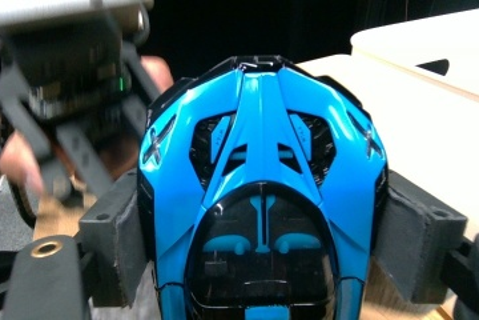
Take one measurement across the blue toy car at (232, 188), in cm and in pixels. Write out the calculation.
Real size ≈ 6.3 cm
Edge pixels: (139, 188), (386, 188)
Apparent size = 386 - 139 = 247 px
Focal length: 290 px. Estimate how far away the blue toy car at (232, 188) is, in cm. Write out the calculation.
Depth = focal length · real size / apparent size = 290 · 6.3 / 247 = 7.4 cm
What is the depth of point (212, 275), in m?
0.075
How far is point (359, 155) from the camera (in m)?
0.071
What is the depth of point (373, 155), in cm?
7.1
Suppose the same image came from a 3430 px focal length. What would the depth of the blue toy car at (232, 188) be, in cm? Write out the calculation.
Depth = focal length · real size / apparent size = 3430 · 6.3 / 247 = 87.5 cm
